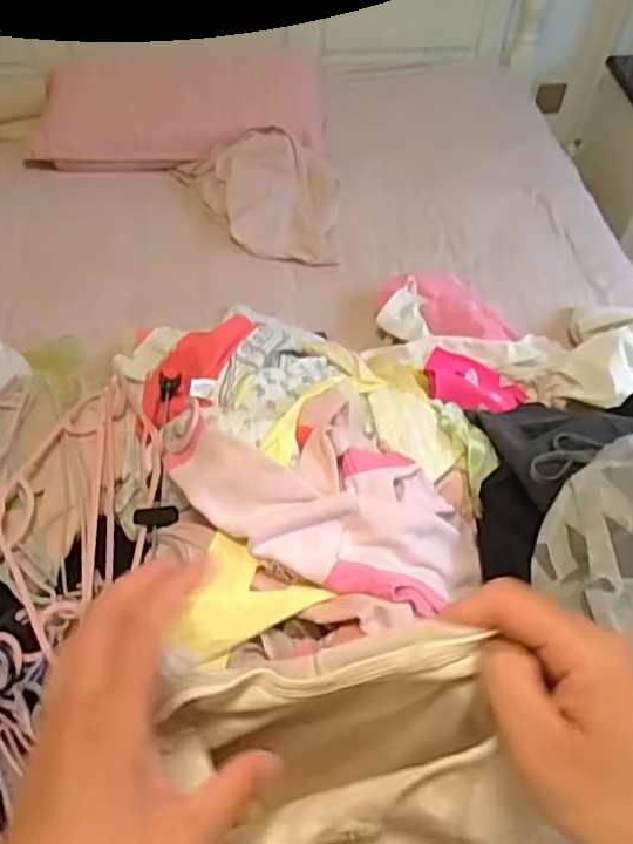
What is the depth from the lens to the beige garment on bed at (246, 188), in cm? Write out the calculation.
Edge pixels: (172, 172), (334, 172)
Real size across the line of sight ≈ 34.1 cm
Apparent size = 334 − 172 = 162 px
Focal length ≈ 750 px
Depth = focal length × real size / apparent size = 750 × 34.1 / 162 = 157.9 cm
